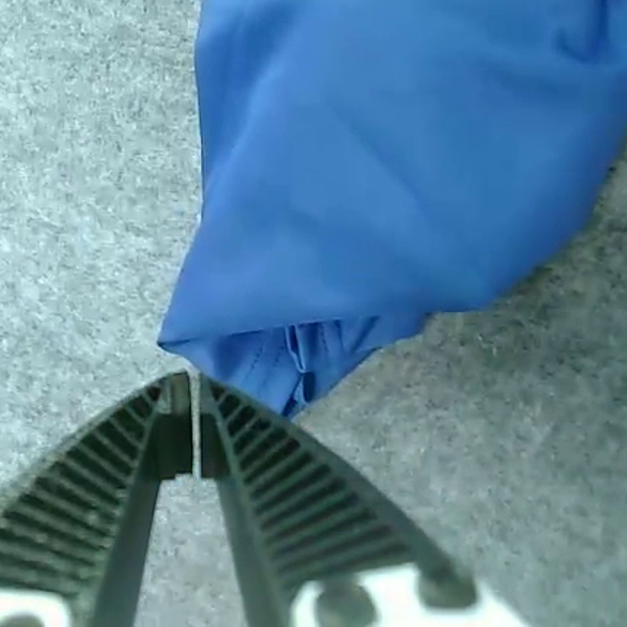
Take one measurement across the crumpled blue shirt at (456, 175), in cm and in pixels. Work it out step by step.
Real size: about 13.2 cm
Endpoints: (202, 143), (597, 193)
Size in pixels = sqrt((597 - 202)^2 + (193 - 143)^2) = 398 px
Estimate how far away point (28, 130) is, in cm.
29.3
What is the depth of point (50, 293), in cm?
28.6
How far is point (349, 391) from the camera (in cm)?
24.9
